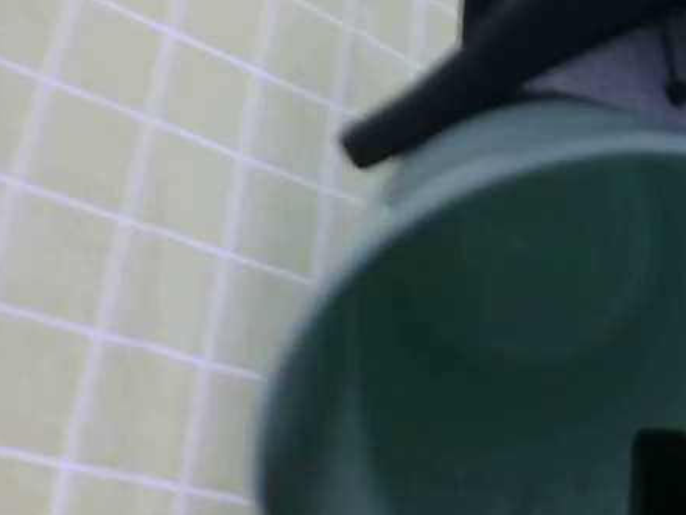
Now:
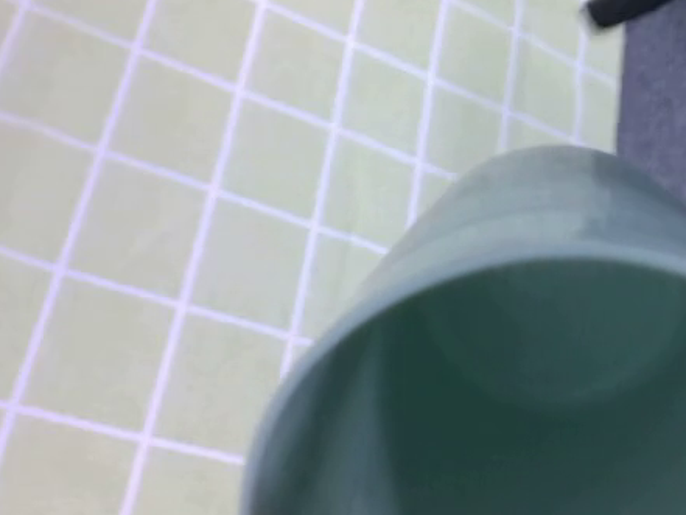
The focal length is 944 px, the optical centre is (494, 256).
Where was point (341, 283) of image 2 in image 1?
[152, 279]
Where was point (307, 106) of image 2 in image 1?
[118, 96]
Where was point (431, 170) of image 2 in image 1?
[254, 164]
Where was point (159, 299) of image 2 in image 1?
out of view
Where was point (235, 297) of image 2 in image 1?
[33, 293]
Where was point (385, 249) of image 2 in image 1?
[201, 244]
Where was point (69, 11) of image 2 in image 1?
out of view
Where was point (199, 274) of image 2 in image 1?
out of view
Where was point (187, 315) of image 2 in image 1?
out of view
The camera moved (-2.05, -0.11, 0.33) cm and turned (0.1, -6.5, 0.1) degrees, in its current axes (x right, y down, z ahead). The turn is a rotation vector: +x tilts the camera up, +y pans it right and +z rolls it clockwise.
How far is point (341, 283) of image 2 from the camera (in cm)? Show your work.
Match in image 1: (152, 279)
Lens distortion: small
Corrected for the turn = (152, 279) rotated by (-0.1, 6.5, -0.1) degrees = (269, 280)
Disparity in x = 269 - 341 = -72 px
Pixels from centre = 269 - 494 = -225 px
Depth = (focal length · move right - pixels from centre · move ahead) / disparity = (944 · (-2.05) - (-225) · 0.33) / (-72) = (-1935.2 - (-74.25)) / (-72) = -1860.95 / (-72) = 25.8 cm
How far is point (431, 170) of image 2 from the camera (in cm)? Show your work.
Match in image 1: (254, 164)
Lens distortion: small
Corrected for the turn = (254, 164) rotated by (-0.1, 6.5, -0.1) degrees = (365, 168)
Disparity in x = 365 - 431 = -66 px
Pixels from centre = 365 - 494 = -129 px
Depth = (focal length · move right - pixels from centre · move ahead) / disparity = (944 · (-2.05) - (-129) · 0.33) / (-66) = (-1935.2 - (-42.57)) / (-66) = -1892.63 / (-66) = 28.7 cm
